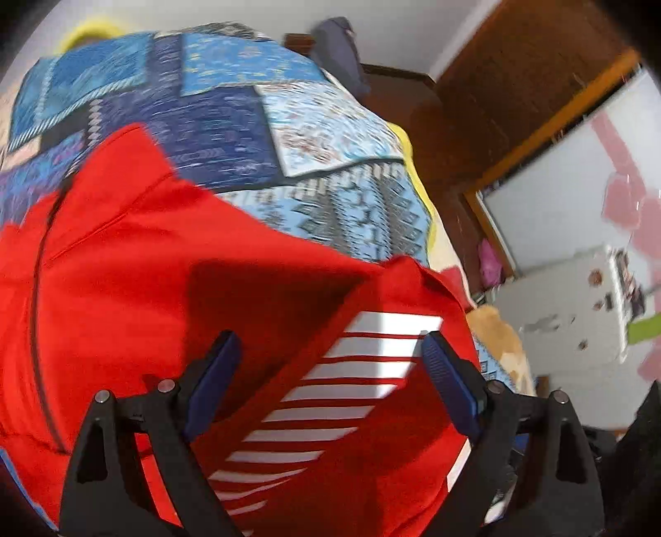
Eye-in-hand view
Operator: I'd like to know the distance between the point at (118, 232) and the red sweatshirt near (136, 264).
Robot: It comes to 0.027m.
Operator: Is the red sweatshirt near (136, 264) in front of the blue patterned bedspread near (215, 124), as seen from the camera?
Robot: Yes
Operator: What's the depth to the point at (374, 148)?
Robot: The camera is 0.205m from the point at (374, 148).
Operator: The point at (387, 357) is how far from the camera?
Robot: Depth: 0.108m.
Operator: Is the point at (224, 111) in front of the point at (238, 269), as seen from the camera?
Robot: No
